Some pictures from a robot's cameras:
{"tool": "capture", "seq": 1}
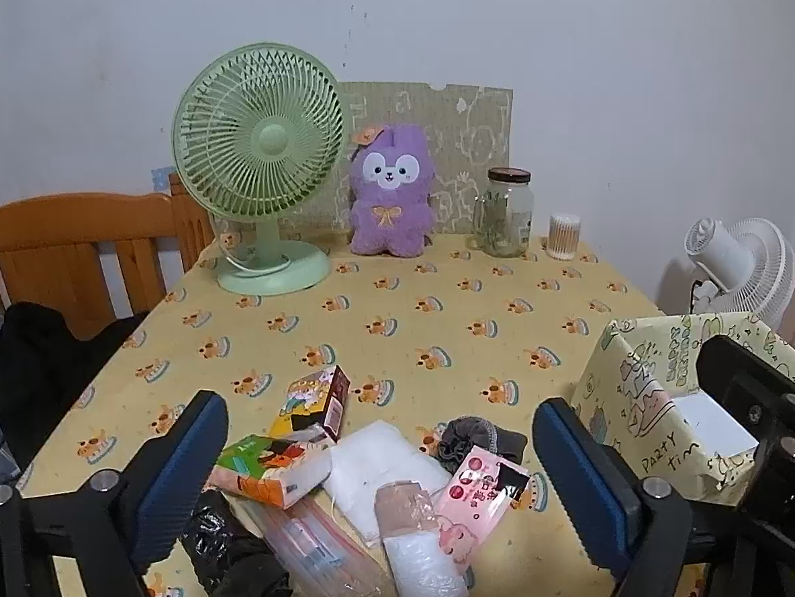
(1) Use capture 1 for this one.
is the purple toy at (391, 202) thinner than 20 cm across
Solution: yes
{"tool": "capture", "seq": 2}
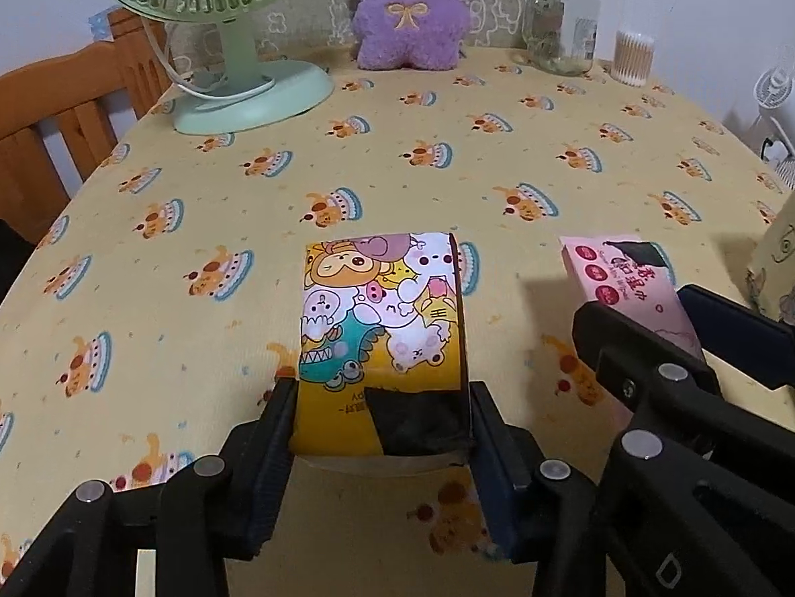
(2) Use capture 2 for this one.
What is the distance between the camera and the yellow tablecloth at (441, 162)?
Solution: ~27.6 cm
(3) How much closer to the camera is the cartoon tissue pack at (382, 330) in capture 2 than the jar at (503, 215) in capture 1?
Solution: 53.1 cm
